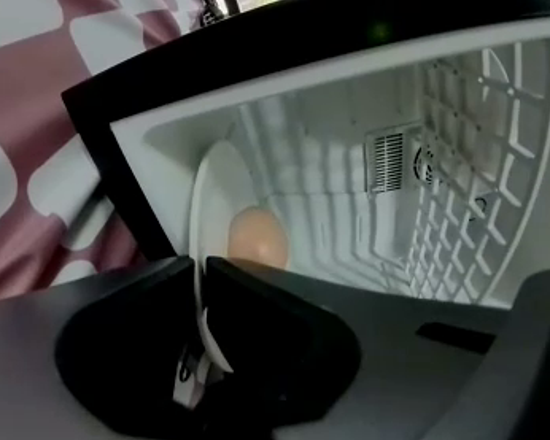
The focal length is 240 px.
The spot at pixel (51,8) appears at a camera distance of 6 cm.
The spot at pixel (23,29) appears at a camera distance of 5 cm.
Comparing the spot at pixel (69,62) and the spot at pixel (121,21), the more distant object is the spot at pixel (121,21).
Of the spot at pixel (323,167) and the spot at pixel (61,129), the shallower in depth is the spot at pixel (61,129).
The spot at pixel (61,129) and the spot at pixel (100,5) are 12 cm apart.
A string stretched from the spot at pixel (23,29) to the spot at pixel (323,167) would measure 34 cm.
